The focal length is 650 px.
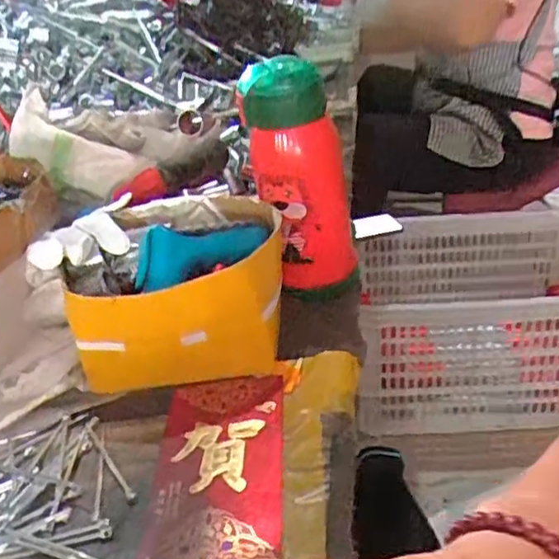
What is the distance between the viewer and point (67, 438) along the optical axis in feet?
1.601

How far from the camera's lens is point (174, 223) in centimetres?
59.3

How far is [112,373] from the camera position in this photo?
522 mm

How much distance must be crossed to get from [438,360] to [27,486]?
900 mm

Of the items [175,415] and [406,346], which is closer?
[175,415]

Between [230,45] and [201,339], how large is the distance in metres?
1.223

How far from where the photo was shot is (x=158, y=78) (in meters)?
1.277

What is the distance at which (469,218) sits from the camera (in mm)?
1380

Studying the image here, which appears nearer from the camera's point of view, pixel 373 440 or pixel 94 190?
pixel 94 190

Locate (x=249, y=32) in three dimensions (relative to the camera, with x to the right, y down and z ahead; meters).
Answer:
(-0.077, -0.630, 1.668)

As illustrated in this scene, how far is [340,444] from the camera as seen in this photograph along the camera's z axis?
1.457ft

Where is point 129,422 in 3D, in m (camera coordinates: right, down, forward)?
(-0.113, 0.108, 0.496)

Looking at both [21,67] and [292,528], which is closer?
[292,528]

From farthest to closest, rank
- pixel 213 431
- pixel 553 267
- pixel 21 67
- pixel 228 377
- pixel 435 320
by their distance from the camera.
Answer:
pixel 553 267 > pixel 21 67 > pixel 435 320 > pixel 228 377 > pixel 213 431

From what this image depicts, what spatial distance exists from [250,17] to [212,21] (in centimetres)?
12.0

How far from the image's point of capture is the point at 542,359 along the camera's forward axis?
1.159 metres

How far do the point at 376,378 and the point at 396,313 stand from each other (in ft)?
0.490

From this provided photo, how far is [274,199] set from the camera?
0.584 meters

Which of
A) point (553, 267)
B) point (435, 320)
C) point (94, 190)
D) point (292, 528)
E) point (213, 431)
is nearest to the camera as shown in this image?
point (292, 528)

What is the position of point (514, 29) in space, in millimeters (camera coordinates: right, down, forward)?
(540, -574, 1490)

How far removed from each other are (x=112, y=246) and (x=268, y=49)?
4.049 feet

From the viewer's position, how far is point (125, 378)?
0.527 meters

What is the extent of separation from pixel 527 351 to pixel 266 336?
79.8 centimetres
